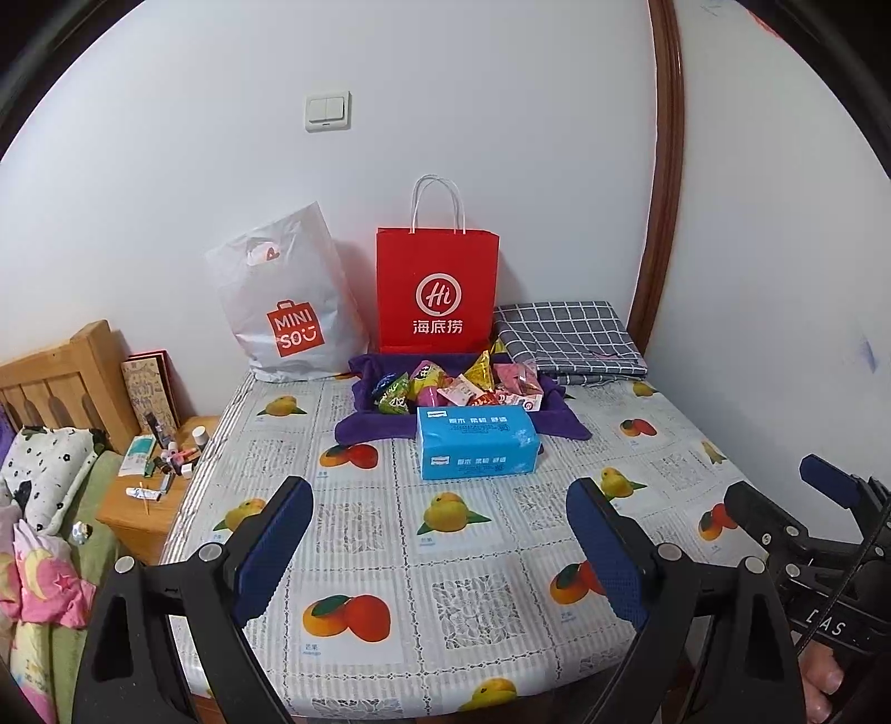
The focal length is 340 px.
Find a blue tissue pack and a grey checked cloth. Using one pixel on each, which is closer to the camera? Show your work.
Blue tissue pack: at (480, 441), depth ≈ 42.2 cm
Grey checked cloth: at (577, 343), depth ≈ 72.4 cm
Depths: 42.2 < 72.4
Closer to the camera: blue tissue pack
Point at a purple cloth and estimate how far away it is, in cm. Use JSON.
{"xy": [555, 418], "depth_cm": 51.8}
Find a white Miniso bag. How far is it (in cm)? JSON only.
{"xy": [289, 305], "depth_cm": 54.9}
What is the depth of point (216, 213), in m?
0.541
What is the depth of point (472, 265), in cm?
60.6
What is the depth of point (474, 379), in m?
0.594
